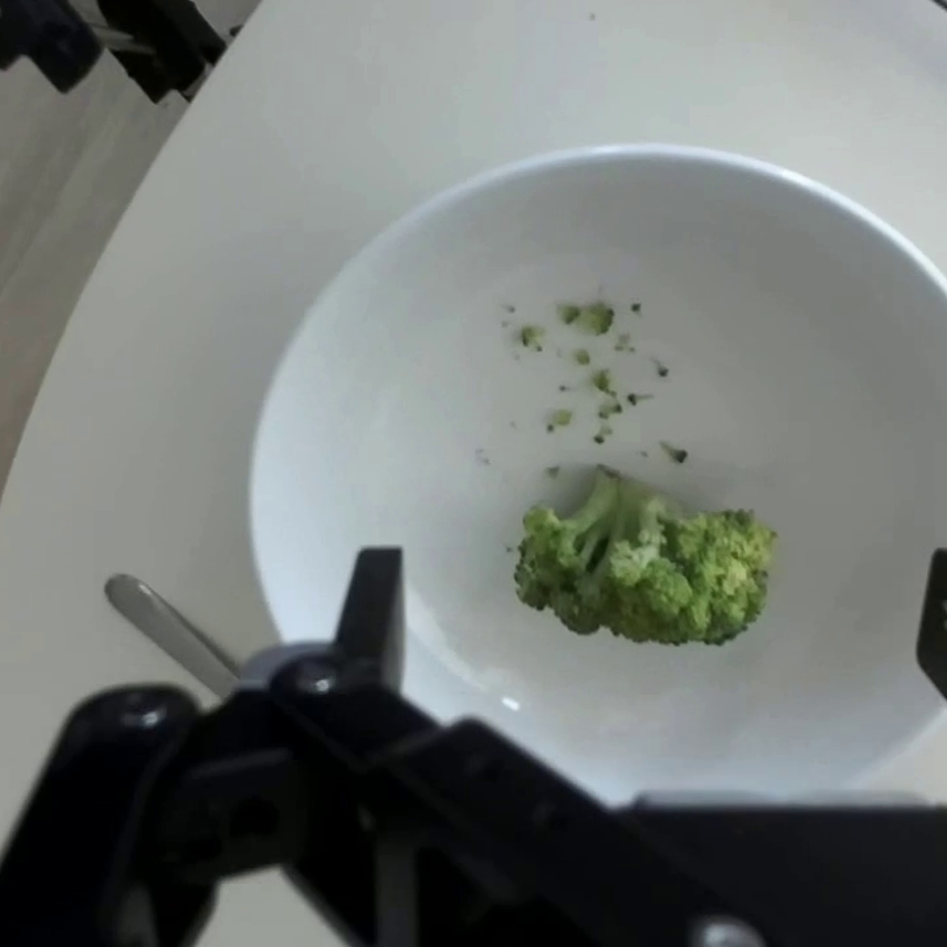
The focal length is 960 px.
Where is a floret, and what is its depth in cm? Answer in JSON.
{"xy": [642, 558], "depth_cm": 26.0}
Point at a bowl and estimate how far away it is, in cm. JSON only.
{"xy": [854, 342], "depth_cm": 23.6}
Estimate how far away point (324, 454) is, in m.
0.25
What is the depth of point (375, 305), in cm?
23.7
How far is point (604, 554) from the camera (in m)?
0.27
